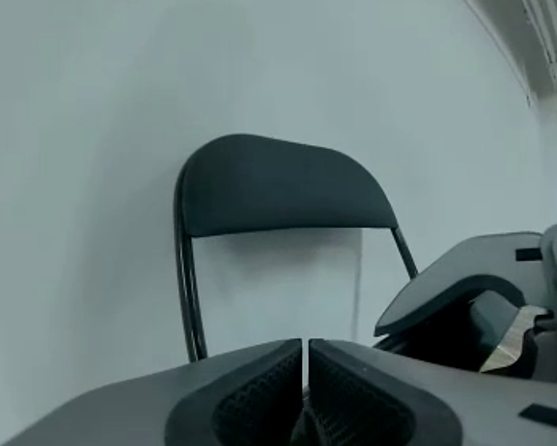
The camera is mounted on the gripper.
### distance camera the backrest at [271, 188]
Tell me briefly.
The estimated depth of the backrest at [271, 188] from the camera is 383 mm.

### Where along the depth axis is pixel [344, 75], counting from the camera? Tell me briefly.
From the viewpoint of this photo, pixel [344, 75] is 570 mm away.

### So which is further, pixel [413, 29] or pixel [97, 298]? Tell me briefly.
Measured from the camera, the farther of pixel [413, 29] and pixel [97, 298] is pixel [413, 29].

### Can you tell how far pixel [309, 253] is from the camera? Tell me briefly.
Seen from the camera, pixel [309, 253] lies at a depth of 564 mm.

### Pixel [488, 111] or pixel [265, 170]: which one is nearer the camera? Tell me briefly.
For pixel [488, 111] versus pixel [265, 170], closer to the camera is pixel [265, 170].

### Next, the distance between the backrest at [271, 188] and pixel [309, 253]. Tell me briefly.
Measured point to point, the backrest at [271, 188] and pixel [309, 253] are 238 mm apart.

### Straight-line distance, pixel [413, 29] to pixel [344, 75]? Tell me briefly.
The distance of pixel [413, 29] from pixel [344, 75] is about 511 mm.

